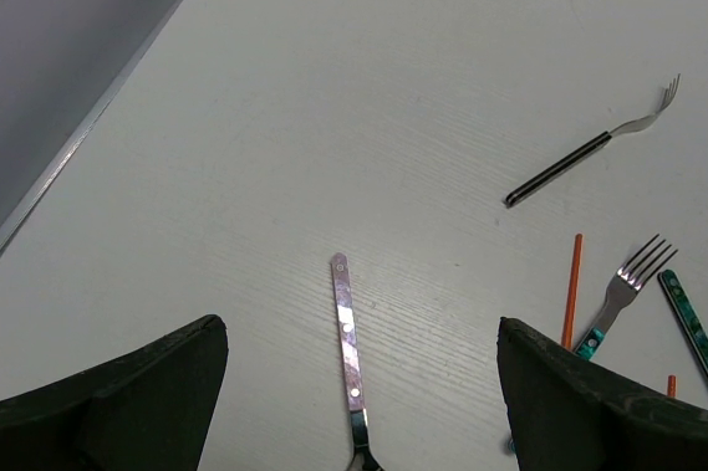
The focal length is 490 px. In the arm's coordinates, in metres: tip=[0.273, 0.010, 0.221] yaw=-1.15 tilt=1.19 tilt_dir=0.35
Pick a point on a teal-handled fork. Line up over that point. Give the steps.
Teal-handled fork: at (617, 295)
Going straight down, the gripper lands at: (321, 379)
Error right in the image ~ 0.237 m
Error up in the image ~ 0.070 m
Image right, in the arm's axes = (cos(yaw), sin(yaw)) = (cos(-1.15), sin(-1.15)) = (0.408, -0.913)
Image up, in the arm's axes = (-sin(yaw), cos(yaw)) = (0.913, 0.408)
Move = error right * image right + error up * image up = 0.237 * (0.408, -0.913) + 0.070 * (0.913, 0.408) = (0.161, -0.188) m
New position = tip + move = (0.273, 0.010) + (0.161, -0.188) = (0.434, -0.178) m
Distance to move = sqrt(0.161**2 + (-0.188)**2) = 0.248 m
Lined up before moving (within 0.02 m)? 0.248 >= 0.02, so no
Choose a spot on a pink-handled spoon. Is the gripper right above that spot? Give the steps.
Pink-handled spoon: at (355, 404)
Going straight down, the gripper lands at: (321, 379)
Error right in the image ~ 0.025 m
Error up in the image ~ -0.017 m
Image right, in the arm's axes = (cos(yaw), sin(yaw)) = (cos(-1.15), sin(-1.15)) = (0.408, -0.913)
Image up, in the arm's axes = (-sin(yaw), cos(yaw)) = (0.913, 0.408)
Move = error right * image right + error up * image up = 0.025 * (0.408, -0.913) + (-0.017) * (0.913, 0.408) = (-0.005, -0.030) m
New position = tip + move = (0.273, 0.010) + (-0.005, -0.030) = (0.268, -0.020) m
Distance to move = sqrt((-0.005)**2 + (-0.030)**2) = 0.030 m
Lined up (within 0.02 m)? 0.030 >= 0.02, so no
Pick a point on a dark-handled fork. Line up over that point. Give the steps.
Dark-handled fork: at (584, 153)
Going straight down, the gripper lands at: (321, 379)
Error right in the image ~ 0.218 m
Error up in the image ~ 0.193 m
Image right, in the arm's axes = (cos(yaw), sin(yaw)) = (cos(-1.15), sin(-1.15)) = (0.408, -0.913)
Image up, in the arm's axes = (-sin(yaw), cos(yaw)) = (0.913, 0.408)
Move = error right * image right + error up * image up = 0.218 * (0.408, -0.913) + 0.193 * (0.913, 0.408) = (0.265, -0.120) m
New position = tip + move = (0.273, 0.010) + (0.265, -0.120) = (0.538, -0.110) m
Distance to move = sqrt(0.265**2 + (-0.120)**2) = 0.291 m
Lined up before moving (within 0.02 m)? 0.291 >= 0.02, so no
